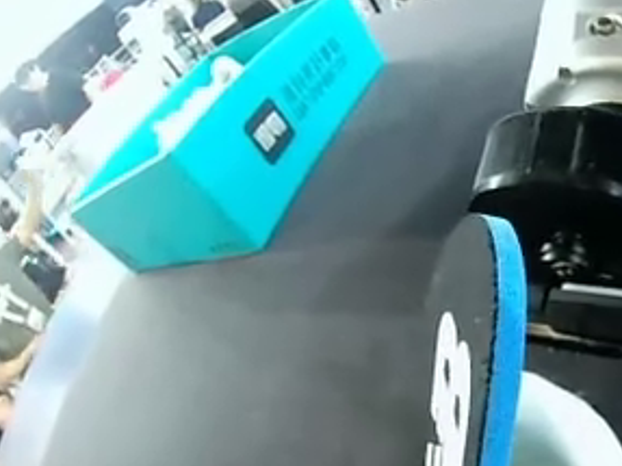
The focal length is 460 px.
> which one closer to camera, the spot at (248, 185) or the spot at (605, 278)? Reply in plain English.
The spot at (605, 278).
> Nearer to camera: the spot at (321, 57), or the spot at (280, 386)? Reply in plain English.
It looks like the spot at (280, 386) is nearer.
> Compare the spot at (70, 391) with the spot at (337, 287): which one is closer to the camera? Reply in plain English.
The spot at (337, 287).
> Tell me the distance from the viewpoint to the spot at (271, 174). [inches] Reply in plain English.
Roughly 18.5 in.
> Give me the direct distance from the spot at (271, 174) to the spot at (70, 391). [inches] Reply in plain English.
Estimated: 16.2 in.
